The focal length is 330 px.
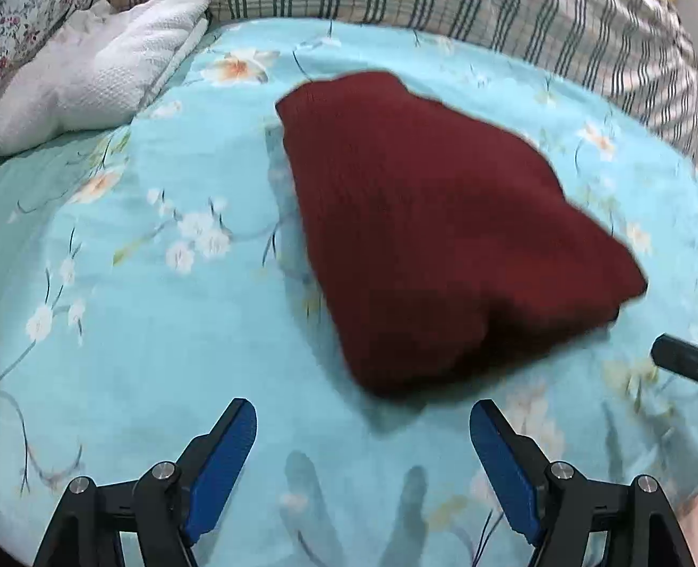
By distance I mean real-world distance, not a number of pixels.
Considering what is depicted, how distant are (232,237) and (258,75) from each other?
0.285m

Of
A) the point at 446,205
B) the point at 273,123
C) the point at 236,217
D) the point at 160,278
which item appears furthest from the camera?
the point at 273,123

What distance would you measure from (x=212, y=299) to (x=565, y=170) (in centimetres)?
44.1

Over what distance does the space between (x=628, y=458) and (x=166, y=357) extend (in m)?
0.302

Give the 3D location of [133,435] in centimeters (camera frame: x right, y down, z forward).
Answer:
(-10.8, 7.1, 12.3)

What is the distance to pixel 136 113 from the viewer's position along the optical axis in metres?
0.280

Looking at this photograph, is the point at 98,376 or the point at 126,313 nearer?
the point at 98,376

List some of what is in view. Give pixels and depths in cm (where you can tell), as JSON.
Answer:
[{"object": "white folded cloth", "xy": [92, 74]}, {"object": "dark red knitted garment", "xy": [433, 234], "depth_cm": 14.0}, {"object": "plaid blanket", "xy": [476, 5]}, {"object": "light blue flowered bedsheet", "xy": [129, 329], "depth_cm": 15.5}]

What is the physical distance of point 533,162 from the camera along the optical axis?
0.223 m

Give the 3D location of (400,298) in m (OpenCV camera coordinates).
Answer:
(0.020, 0.006, 0.128)

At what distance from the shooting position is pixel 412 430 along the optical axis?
145 mm

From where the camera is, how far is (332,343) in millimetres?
167

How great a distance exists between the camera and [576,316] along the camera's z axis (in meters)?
0.161

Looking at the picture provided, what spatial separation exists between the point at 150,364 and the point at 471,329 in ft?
0.515

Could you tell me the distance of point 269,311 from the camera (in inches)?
6.85

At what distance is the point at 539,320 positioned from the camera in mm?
140

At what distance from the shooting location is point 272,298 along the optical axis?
0.179 meters

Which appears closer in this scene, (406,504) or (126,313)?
(406,504)
